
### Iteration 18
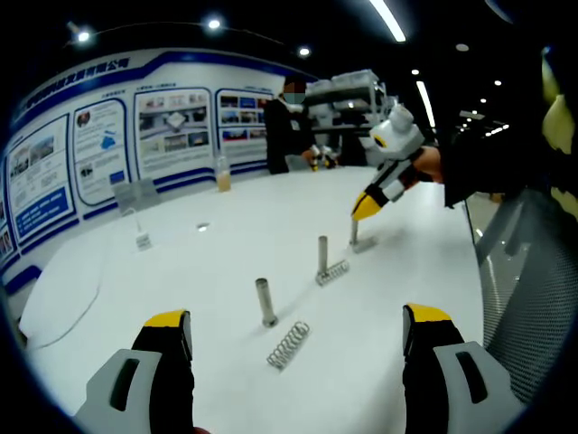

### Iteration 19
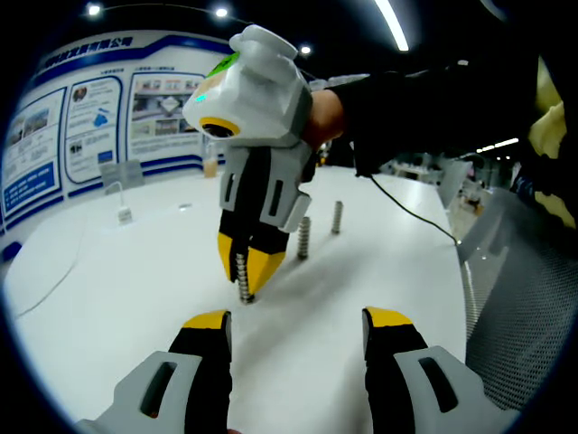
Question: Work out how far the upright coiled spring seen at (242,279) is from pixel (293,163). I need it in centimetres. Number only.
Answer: 11

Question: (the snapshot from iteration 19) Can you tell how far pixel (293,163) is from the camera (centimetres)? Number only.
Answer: 13

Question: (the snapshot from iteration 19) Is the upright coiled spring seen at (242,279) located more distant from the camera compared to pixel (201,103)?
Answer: yep

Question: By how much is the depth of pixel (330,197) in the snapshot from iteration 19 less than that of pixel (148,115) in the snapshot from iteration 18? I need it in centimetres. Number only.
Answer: 76

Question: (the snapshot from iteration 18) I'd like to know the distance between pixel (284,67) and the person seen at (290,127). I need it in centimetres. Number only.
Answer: 204

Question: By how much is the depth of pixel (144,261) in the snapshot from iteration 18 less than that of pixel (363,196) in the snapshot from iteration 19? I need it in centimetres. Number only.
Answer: 33

